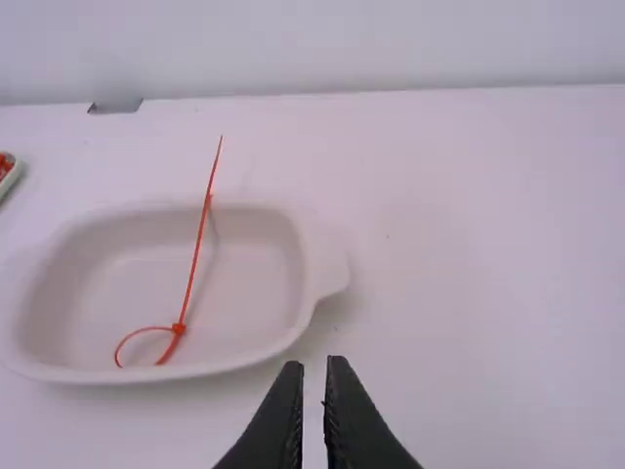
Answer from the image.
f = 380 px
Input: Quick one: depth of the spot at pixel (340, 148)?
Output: 0.417 m
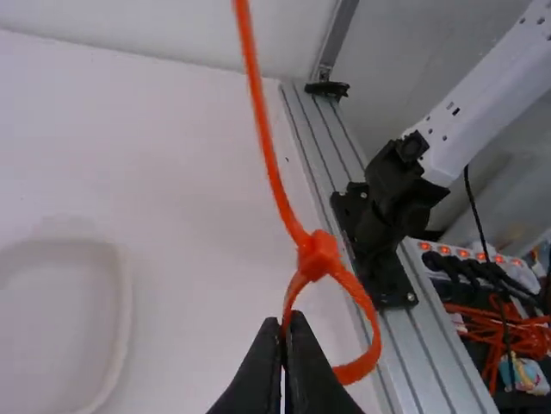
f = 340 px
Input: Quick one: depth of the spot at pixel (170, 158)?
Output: 0.554 m
